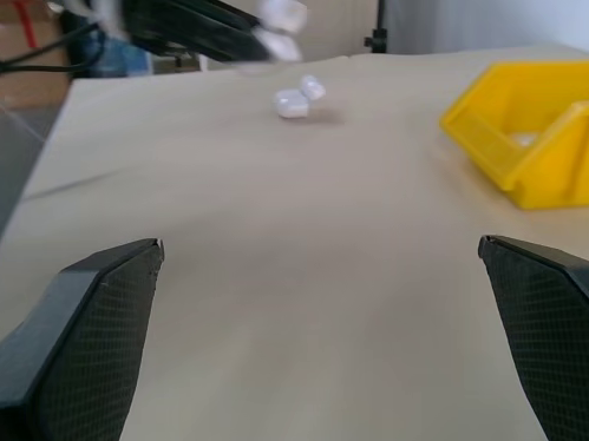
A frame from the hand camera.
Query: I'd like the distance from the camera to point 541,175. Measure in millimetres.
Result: 306mm
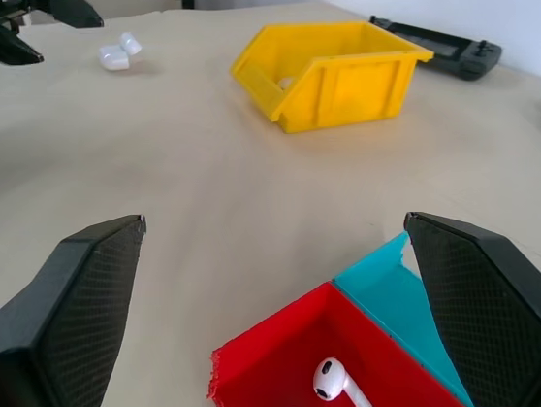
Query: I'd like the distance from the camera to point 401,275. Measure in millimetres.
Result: 260mm
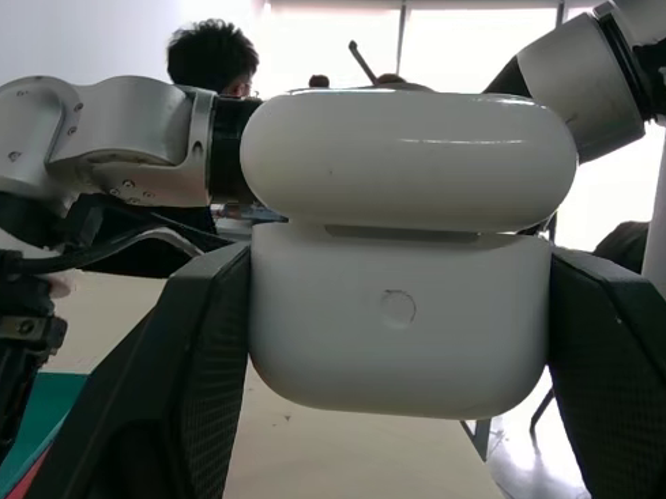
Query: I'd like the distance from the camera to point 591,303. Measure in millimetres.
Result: 77mm
